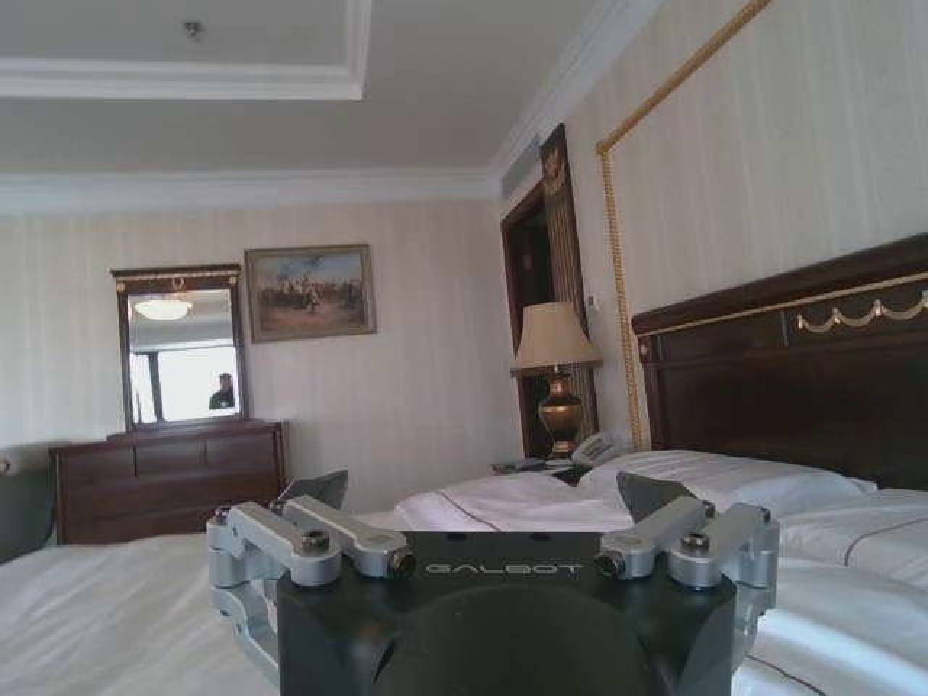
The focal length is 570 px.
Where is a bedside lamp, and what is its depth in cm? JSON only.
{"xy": [553, 344], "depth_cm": 256.4}
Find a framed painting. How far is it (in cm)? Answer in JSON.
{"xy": [308, 290], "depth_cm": 369.2}
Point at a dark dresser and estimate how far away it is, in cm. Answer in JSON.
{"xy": [134, 485], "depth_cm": 296.4}
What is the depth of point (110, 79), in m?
2.598
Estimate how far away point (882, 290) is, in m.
1.249
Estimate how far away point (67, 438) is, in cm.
332.5
